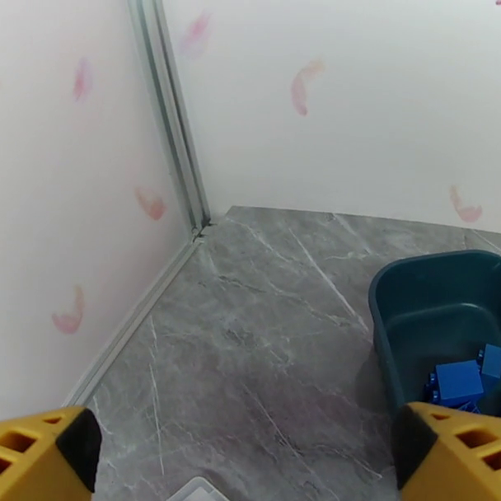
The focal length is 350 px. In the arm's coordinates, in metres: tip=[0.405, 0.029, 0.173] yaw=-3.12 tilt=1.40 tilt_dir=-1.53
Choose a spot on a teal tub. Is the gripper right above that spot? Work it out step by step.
Teal tub: at (439, 312)
Spot straight below the gripper: below the image
Offset right in the image ~ 0.171 m
Offset up in the image ~ 0.163 m
Image right, in the arm's axes = (cos(yaw), sin(yaw)) = (cos(-3.12), sin(-3.12)) = (-1.000, -0.022)
Image up, in the arm's axes = (-sin(yaw), cos(yaw)) = (0.022, -1.000)
Move = offset right * image right + offset up * image up = 0.171 * (-1.000, -0.022) + 0.163 * (0.022, -1.000) = (-0.167, -0.167) m
Goal = tip + move = (0.405, 0.029) + (-0.167, -0.167) = (0.238, -0.138) m
Length of the move = sqrt((-0.167)**2 + (-0.167)**2) = 0.236 m
Lined up (within 0.02 m)? 0.236 >= 0.02, so no
